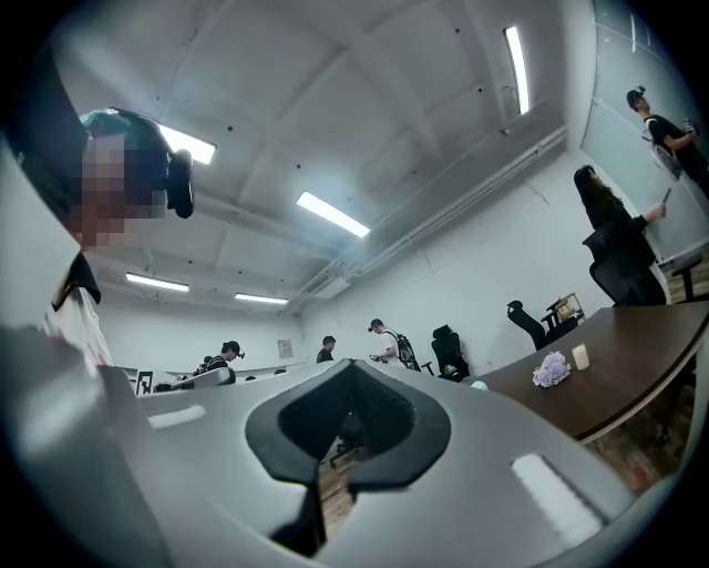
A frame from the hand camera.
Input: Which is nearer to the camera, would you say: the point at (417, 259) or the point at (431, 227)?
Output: point at (431, 227)
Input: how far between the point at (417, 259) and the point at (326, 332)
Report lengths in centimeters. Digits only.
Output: 314
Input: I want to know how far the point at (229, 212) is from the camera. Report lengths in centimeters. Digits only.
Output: 222
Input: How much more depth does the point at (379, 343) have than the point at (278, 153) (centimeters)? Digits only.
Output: 156
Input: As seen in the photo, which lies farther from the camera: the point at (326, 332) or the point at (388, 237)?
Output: point at (326, 332)
